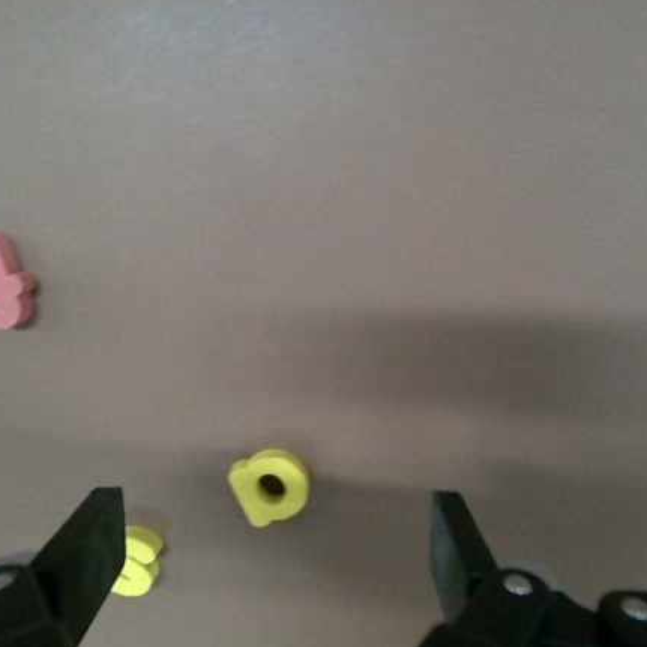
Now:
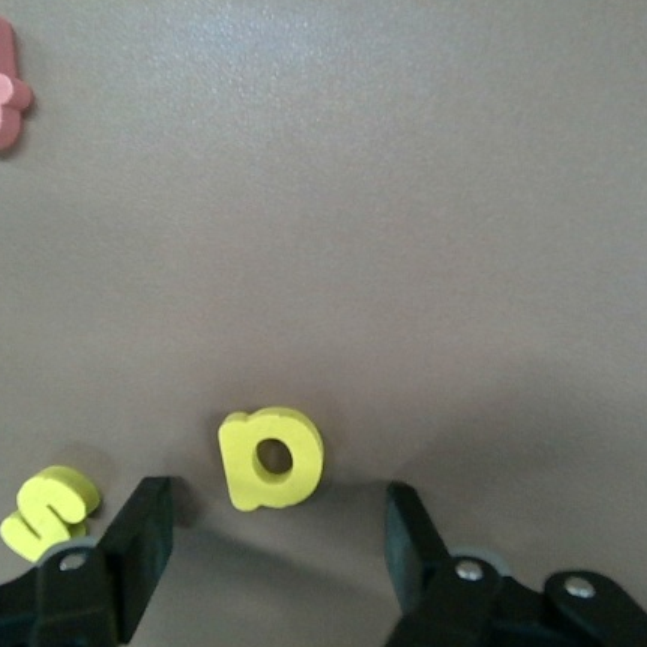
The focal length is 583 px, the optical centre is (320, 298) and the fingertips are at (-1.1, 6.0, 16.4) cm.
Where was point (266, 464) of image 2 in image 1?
[270, 490]
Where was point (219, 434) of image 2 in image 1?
[229, 478]
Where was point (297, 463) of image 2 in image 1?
[290, 486]
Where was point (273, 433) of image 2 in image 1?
[268, 470]
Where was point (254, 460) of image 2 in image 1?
[260, 490]
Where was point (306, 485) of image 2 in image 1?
[300, 499]
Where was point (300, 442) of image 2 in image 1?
[288, 472]
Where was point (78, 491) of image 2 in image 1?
[144, 540]
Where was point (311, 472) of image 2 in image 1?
[301, 490]
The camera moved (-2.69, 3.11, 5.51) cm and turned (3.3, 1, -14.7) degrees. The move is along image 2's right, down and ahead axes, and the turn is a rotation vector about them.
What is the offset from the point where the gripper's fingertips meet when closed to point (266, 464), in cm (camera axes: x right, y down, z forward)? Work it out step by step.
Match in image 1: (270, 490)
Lens distortion: small
With the camera's turn undone = (270, 490) rotated by (-3.3, -1, 14.7) degrees = (206, 507)
Disparity in x = 206 − 266 = -60 px
Pixels from centre = 206 − 320 = -114 px
Depth = (focal length × move right − pixels from centre × move ahead) ÷ disparity = (583 × (-2.69) − (-114) × 5.51) ÷ (-60) = (-1568.27 − (-628.14)) ÷ (-60) = -940.13 ÷ (-60) = 15.7 cm
Right of the camera = (x − centre x) × depth ÷ focal length = (266 − 320) × 15.7 ÷ 583 = -1.5 cm
Down from the camera = (y − centre y) × depth ÷ focal length = (464 − 298) × 15.7 ÷ 583 = 4.5 cm
Offset = (right, down, depth) − fingertips = (-1.5, 4.5, 15.7) − (-1.1, 6.0, 16.4) = (-0.4, -1.5, -0.7) cm
Between the fingers? maybe
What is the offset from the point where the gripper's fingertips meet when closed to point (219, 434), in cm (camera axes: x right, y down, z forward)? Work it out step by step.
Match in image 1: (229, 478)
Lens distortion: small
With the camera's turn undone = (229, 478) rotated by (-3.3, -1, 14.7) degrees = (169, 485)
Disparity in y = 485 − 434 = 51 px
Pixels from centre = 485 − 298 = 187 px
Depth = (focal length × move down − pixels from centre × move ahead) ÷ disparity = (583 × 3.11 − 187 × 5.51) ÷ 51 = (1813.13 − 1030.37) ÷ 51 = 782.76 ÷ 51 = 15.3 cm
Right of the camera = (x − centre x) × depth ÷ focal length = (219 − 320) × 15.3 ÷ 583 = -2.7 cm
Down from the camera = (y − centre y) × depth ÷ focal length = (434 − 298) × 15.3 ÷ 583 = 3.6 cm
Offset = (right, down, depth) − fingertips = (-2.7, 3.6, 15.3) − (-1.1, 6.0, 16.4) = (-1.6, -2.4, -1.1) cm
Between the fingers? no
